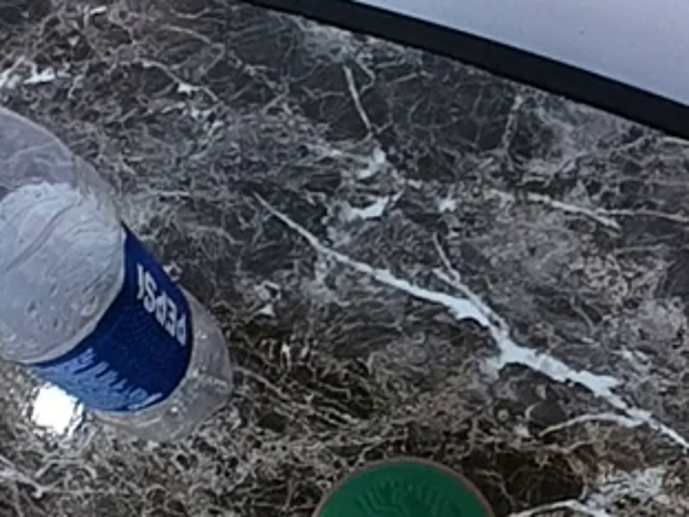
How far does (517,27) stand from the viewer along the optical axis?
16.14 inches

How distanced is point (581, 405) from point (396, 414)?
8.4 cm

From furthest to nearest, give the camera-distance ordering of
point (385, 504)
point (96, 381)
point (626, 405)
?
point (626, 405)
point (96, 381)
point (385, 504)

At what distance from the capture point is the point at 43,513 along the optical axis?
325 millimetres

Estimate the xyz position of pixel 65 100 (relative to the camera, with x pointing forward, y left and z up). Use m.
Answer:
(0.413, 0.163, 0.090)

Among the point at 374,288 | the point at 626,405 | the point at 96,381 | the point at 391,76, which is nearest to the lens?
the point at 96,381

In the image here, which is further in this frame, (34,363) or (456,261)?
(456,261)

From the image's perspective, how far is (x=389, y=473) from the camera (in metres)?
0.160

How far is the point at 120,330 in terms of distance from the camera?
220 millimetres

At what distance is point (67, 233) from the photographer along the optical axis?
186 millimetres

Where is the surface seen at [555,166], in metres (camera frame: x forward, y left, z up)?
(0.372, -0.107, 0.047)

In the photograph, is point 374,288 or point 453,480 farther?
point 374,288

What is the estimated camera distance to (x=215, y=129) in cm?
39.7

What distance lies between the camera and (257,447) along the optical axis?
0.331m

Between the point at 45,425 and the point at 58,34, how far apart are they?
238mm

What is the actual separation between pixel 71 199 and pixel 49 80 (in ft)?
0.892

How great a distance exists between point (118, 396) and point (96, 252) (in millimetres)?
73

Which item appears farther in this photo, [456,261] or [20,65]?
[20,65]

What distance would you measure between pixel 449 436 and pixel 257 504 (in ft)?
0.296

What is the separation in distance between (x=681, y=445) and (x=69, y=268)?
0.269 m

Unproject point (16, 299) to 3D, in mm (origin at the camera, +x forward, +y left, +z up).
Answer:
(175, 81, -10)

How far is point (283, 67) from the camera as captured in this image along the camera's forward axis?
40.9 cm

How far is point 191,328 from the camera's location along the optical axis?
0.918 ft
